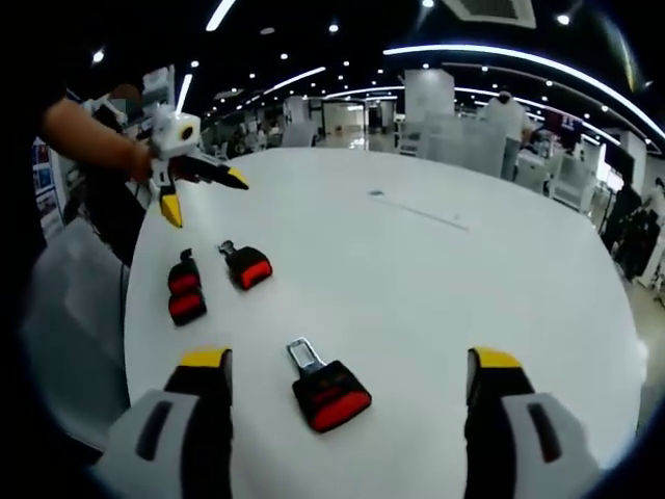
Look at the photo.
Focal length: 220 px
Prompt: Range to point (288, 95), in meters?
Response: 5.189 meters

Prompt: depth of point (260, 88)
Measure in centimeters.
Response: 470.8 centimeters

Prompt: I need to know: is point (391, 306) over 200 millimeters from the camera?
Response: yes

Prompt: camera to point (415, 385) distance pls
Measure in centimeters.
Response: 15.8 centimeters

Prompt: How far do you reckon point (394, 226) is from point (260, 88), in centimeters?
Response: 687.6 centimeters

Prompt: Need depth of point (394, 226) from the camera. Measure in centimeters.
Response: 39.5 centimeters

